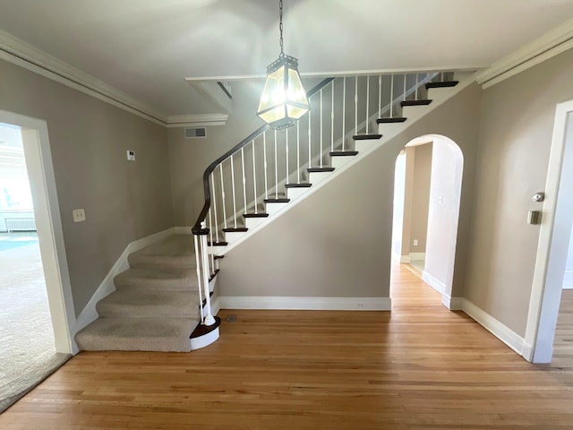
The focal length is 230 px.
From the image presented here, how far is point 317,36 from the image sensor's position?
179 centimetres

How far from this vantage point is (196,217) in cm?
401

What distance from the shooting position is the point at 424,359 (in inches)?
82.7

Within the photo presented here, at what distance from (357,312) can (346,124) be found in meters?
2.78

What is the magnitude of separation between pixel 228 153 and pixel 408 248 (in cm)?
399

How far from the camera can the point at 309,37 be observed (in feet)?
5.91

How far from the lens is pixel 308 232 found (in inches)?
114

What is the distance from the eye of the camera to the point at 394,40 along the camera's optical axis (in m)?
1.87

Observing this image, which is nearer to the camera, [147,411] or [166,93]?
[147,411]

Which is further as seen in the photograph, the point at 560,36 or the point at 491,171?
the point at 491,171

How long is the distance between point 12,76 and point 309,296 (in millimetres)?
3435

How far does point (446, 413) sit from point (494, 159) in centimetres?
238

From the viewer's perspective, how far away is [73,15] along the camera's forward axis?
1490 mm

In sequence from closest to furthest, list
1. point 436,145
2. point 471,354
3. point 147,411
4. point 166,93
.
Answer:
point 147,411
point 471,354
point 166,93
point 436,145

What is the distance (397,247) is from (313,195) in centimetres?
302

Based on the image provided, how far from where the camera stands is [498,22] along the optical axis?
165 cm

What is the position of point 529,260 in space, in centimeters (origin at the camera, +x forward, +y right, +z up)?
(204, 216, -40)

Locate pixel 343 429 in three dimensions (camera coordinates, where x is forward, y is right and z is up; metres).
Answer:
(1.50, 0.37, -1.40)

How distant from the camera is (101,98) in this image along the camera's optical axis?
2564mm

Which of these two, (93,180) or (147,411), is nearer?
(147,411)

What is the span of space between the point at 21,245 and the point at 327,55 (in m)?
9.21

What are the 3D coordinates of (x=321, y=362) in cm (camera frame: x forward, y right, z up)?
(209, 32, -134)

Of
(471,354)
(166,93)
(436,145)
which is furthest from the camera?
(436,145)
